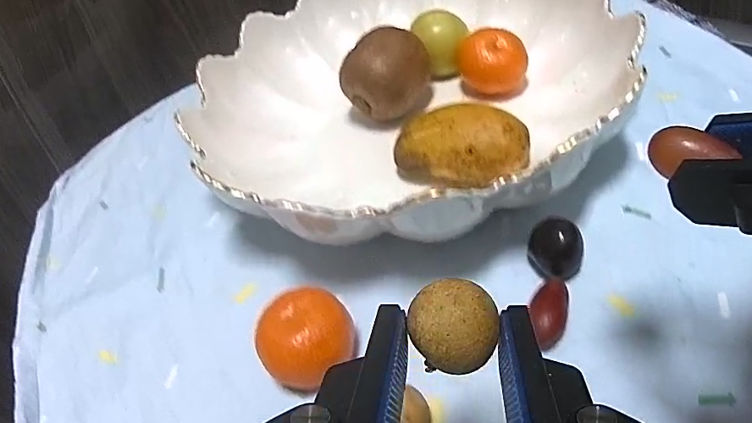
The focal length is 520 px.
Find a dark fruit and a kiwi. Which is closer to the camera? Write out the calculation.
Dark fruit: at (554, 242), depth ≈ 23.8 cm
Kiwi: at (384, 73), depth ≈ 31.5 cm
Comparison: 23.8 < 31.5
Answer: dark fruit
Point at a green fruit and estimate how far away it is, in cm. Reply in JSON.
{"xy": [441, 31], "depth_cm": 35.1}
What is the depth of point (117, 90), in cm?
49.3
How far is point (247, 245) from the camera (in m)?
0.288
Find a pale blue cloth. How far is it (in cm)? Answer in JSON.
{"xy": [145, 287], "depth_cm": 27.1}
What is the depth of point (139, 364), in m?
0.233
